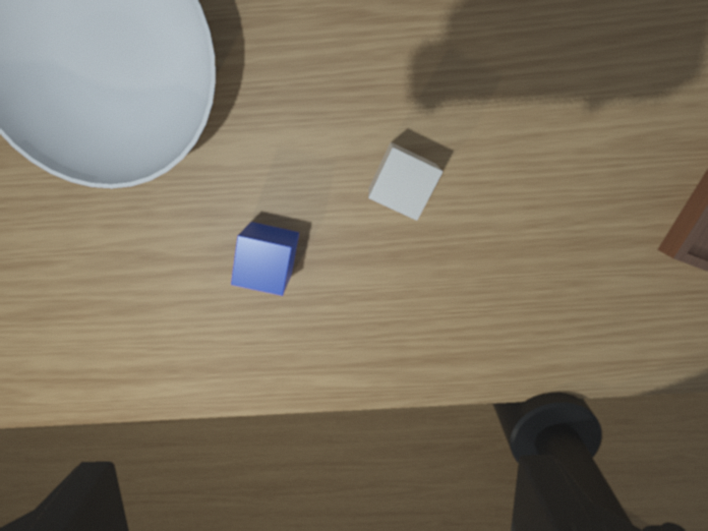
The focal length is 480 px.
camera distance: the block at (265, 258) less than point (568, 323)? Reply YES or NO. Answer: YES.
In this picture, how far from the camera is the cube at (404, 181) in mm? A rough figure will do. Answer: 365 mm.
At what distance from the camera does the bowl at (104, 86) appear in mm? A rough figure will do. Answer: 385 mm.
Please tell me the depth of point (702, 220) as seen from the camera. (in mm) A rough figure will do. Answer: 386 mm.
